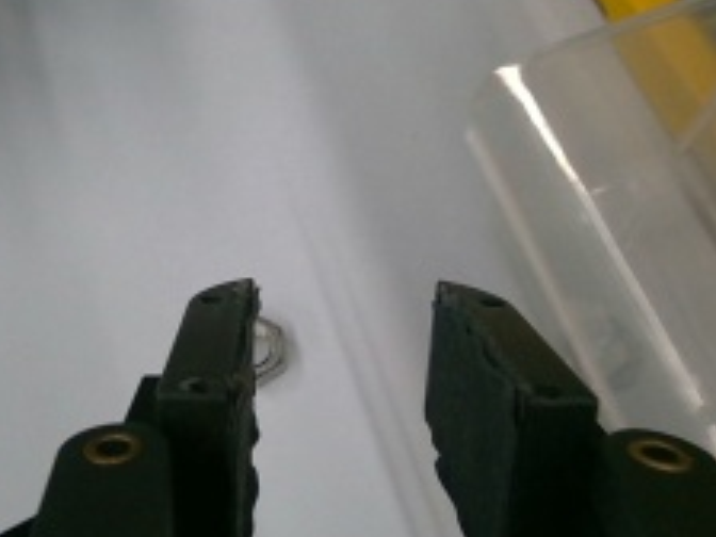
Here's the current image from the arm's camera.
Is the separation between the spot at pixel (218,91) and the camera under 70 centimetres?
yes
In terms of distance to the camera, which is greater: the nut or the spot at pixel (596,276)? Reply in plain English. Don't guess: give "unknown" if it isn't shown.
The more distant is the nut.
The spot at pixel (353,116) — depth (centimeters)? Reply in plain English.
Its depth is about 27.4 centimetres.
